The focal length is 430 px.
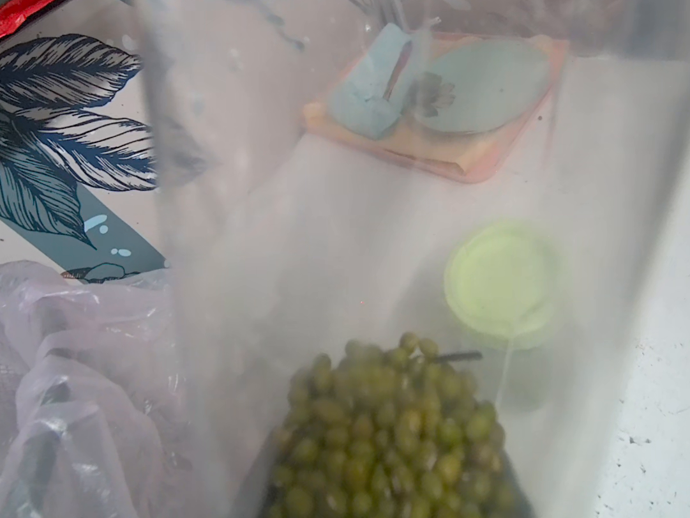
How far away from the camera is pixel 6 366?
0.851 ft

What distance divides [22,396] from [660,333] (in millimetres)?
400

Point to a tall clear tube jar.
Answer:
(420, 92)

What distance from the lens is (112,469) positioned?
0.16 meters

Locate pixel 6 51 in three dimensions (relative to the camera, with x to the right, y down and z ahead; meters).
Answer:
(-0.363, -0.210, 0.457)

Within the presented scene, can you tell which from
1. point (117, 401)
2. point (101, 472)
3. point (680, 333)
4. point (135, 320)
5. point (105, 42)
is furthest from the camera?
point (105, 42)

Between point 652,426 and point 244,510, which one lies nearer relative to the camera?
point 244,510

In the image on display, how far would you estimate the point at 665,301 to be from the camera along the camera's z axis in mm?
347

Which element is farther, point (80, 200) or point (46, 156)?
point (80, 200)

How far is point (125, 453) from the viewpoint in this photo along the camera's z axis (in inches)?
6.66

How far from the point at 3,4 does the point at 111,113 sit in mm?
228

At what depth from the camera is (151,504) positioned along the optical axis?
0.17 m

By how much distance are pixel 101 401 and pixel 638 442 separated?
33.4cm

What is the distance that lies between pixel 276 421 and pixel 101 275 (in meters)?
0.62

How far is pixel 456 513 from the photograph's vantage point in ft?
0.24

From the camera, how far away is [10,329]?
0.20 meters

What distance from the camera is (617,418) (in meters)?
0.32

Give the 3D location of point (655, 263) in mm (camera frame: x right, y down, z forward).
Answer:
(270, 2, 365)
